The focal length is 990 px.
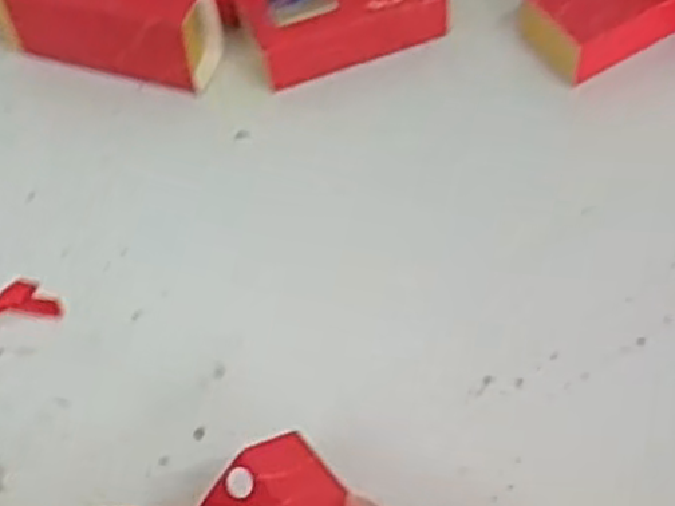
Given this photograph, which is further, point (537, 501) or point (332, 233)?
point (332, 233)

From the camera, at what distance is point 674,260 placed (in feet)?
1.508

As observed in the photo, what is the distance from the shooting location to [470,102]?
1.729 ft

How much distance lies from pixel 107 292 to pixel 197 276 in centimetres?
4.2

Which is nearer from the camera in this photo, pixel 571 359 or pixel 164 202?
pixel 571 359

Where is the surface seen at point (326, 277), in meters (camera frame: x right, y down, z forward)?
(-0.005, 0.012, 0.474)

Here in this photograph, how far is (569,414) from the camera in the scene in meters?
0.427

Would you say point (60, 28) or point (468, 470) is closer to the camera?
point (468, 470)

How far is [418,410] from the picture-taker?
0.430m

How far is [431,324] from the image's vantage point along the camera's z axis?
1.482 ft

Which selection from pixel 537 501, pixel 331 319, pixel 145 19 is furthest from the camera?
pixel 145 19

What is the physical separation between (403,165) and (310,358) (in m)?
0.121

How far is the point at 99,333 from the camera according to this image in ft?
1.525

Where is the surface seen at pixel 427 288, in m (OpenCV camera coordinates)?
(0.042, 0.017, 0.464)

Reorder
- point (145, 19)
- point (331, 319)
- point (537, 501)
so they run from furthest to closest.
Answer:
point (145, 19) > point (331, 319) > point (537, 501)

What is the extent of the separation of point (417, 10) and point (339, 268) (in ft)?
0.504

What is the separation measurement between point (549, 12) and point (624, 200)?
0.367 feet

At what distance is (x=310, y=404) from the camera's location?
1.430ft

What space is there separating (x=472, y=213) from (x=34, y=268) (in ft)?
0.693

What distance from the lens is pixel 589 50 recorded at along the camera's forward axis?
51.0cm

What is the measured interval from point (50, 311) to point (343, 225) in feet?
0.466

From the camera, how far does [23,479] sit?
0.431 metres

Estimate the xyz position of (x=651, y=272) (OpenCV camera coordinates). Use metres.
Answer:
(0.148, 0.009, 0.458)
